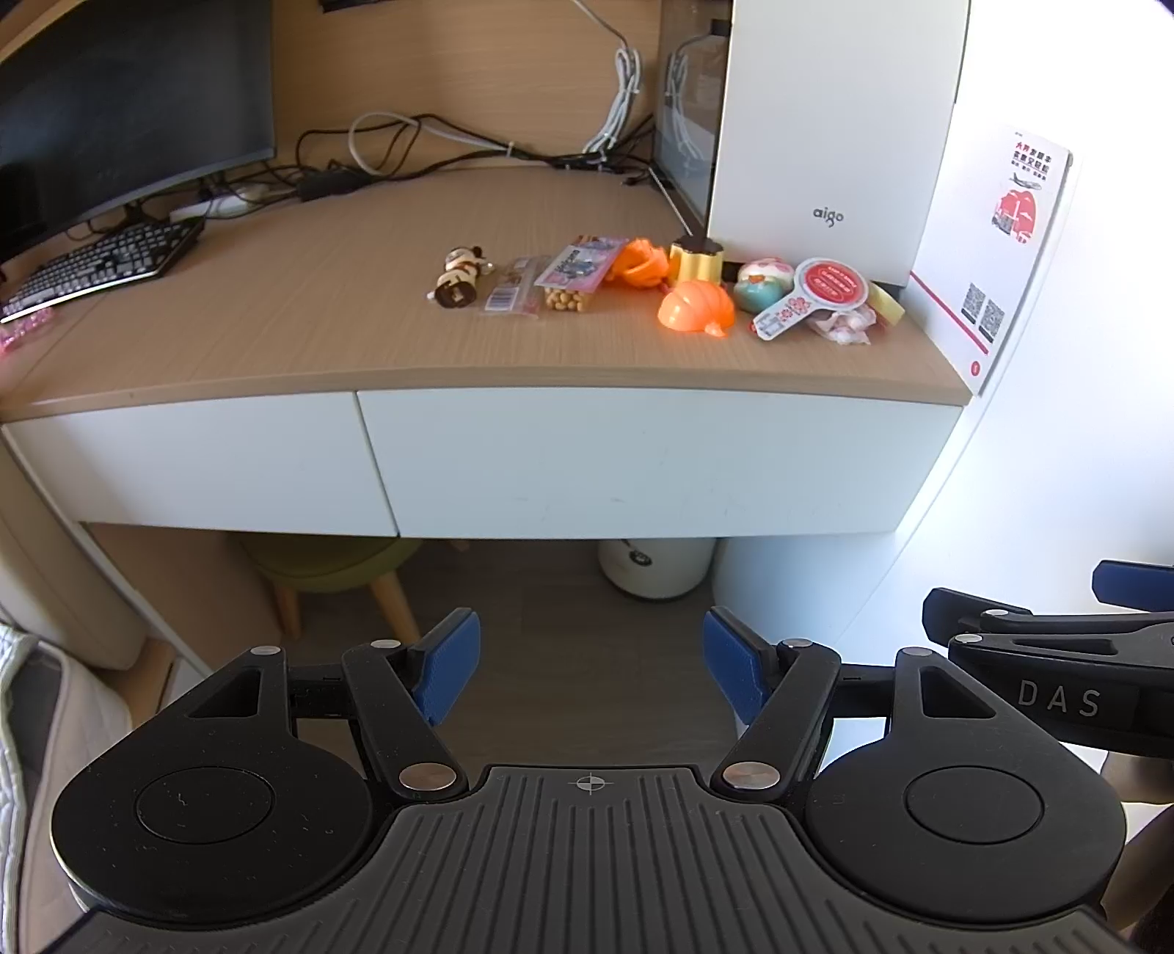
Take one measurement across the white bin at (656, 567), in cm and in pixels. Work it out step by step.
True size ~ 22.4 cm
Edge pixels: (602, 571), (709, 568)
Apparent size = sqrt((709 - 602)**2 + (571 - 568)**2) = 107 px
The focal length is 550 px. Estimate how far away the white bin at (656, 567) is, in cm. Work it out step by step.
Distance from the camera = focal length * true size / apparent size = 550 * 22.4 / 107 = 115.1 cm
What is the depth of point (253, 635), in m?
0.929
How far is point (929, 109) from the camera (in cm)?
30.4
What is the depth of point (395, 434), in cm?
38.8
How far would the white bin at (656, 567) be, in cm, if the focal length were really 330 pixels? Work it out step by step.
Distance from the camera = focal length * true size / apparent size = 330 * 22.4 / 107 = 69.1 cm
